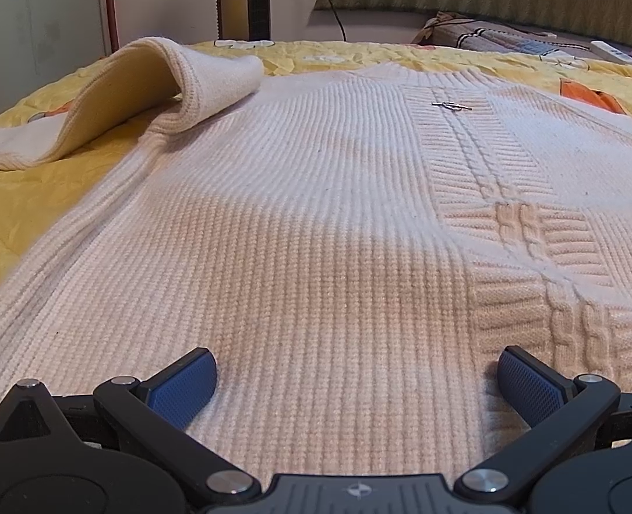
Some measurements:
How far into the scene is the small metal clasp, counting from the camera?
about 36.4 cm
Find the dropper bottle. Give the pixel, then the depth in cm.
I don't see a dropper bottle.
